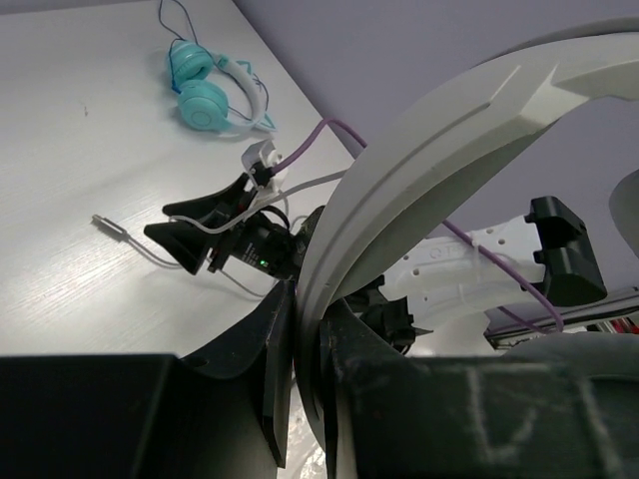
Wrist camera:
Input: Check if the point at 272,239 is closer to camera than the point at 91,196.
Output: yes
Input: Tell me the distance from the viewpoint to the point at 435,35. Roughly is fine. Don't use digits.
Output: seventy centimetres
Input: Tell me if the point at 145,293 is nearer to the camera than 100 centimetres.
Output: yes
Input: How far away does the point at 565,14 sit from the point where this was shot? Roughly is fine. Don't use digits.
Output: fifty-seven centimetres
